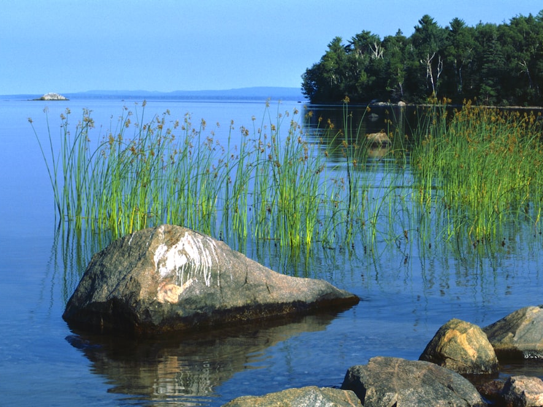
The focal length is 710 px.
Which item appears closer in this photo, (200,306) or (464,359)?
(464,359)

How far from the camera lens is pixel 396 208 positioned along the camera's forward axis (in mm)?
11828

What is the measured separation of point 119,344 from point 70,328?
62 centimetres

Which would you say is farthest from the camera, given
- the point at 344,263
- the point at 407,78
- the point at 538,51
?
the point at 407,78

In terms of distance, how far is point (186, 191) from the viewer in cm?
1238

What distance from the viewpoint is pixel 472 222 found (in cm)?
1018

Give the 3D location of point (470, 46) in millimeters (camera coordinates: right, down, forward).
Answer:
(18942, -14996, 68199)

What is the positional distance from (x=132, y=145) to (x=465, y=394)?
693cm

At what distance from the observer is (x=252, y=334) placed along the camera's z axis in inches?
245

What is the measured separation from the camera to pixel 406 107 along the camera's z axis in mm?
66987

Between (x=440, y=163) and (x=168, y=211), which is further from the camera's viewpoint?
(x=440, y=163)

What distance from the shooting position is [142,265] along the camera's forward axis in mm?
6218

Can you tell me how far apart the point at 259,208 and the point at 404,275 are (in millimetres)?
3289

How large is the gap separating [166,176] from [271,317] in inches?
162

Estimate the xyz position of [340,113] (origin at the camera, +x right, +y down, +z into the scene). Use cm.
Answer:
(547, -720, 5693)

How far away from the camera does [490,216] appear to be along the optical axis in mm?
9902

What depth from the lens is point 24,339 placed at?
6.01 metres

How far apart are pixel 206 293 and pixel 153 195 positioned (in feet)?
12.6

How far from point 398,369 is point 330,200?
5.60 meters

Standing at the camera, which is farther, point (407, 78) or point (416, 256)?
point (407, 78)

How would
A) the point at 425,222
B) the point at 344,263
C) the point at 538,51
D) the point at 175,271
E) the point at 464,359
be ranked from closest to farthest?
the point at 464,359
the point at 175,271
the point at 344,263
the point at 425,222
the point at 538,51

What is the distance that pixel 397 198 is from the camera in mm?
12681

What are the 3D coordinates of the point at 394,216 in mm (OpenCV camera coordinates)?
(1966, 201, 11406)
